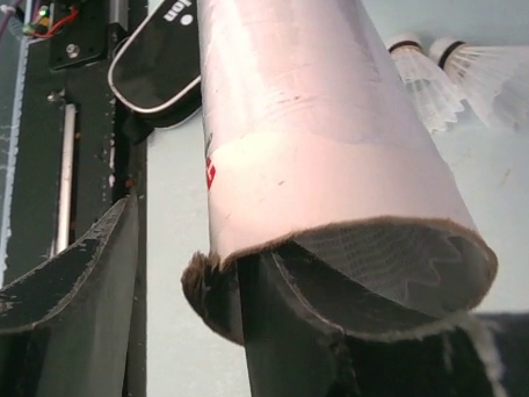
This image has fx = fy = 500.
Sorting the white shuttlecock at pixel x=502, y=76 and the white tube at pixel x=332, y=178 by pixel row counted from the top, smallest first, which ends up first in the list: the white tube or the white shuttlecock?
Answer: The white shuttlecock.
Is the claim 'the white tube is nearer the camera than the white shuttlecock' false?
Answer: No.
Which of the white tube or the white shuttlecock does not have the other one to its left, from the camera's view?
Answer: The white tube.
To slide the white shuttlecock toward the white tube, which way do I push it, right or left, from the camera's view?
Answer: Left.
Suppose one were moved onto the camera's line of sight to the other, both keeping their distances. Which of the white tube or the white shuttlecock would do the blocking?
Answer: The white tube.
